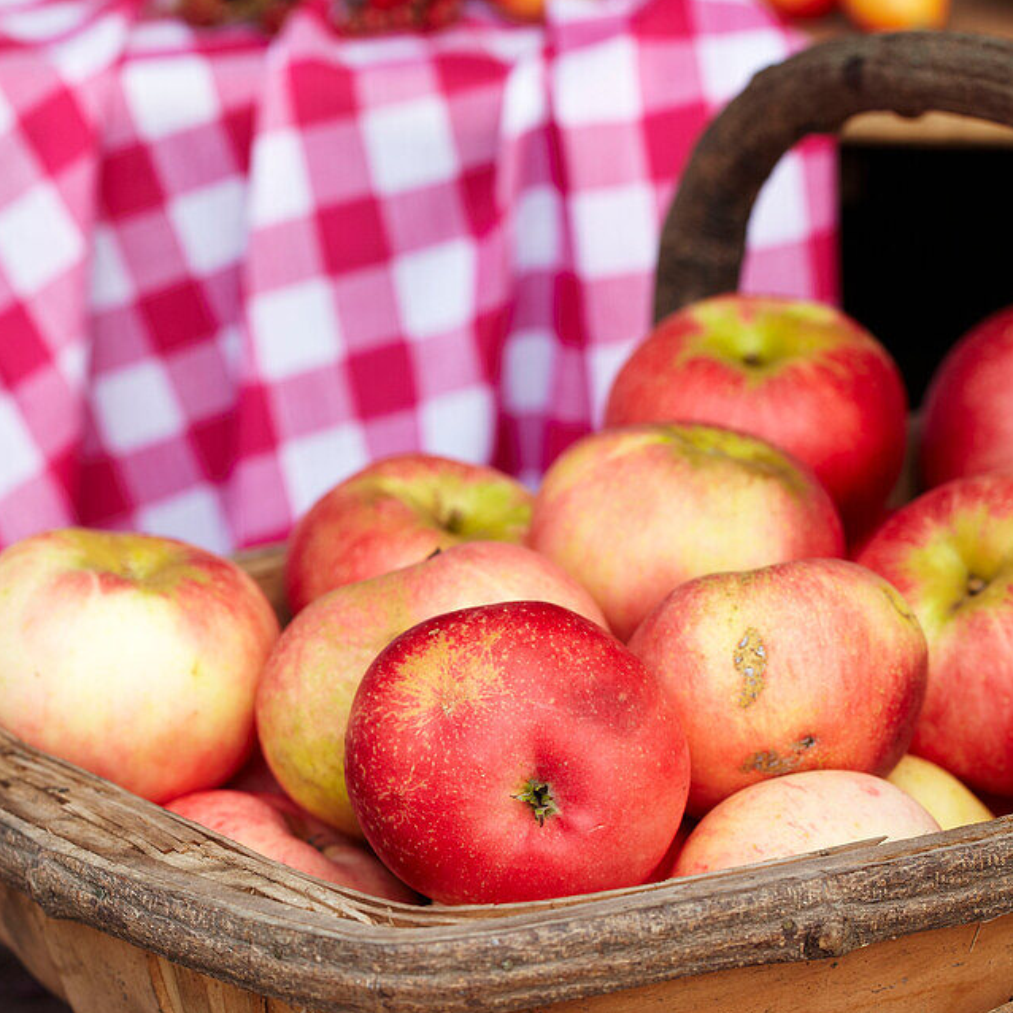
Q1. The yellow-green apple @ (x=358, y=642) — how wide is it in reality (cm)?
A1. 7.5

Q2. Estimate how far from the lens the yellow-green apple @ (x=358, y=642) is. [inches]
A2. 24.9

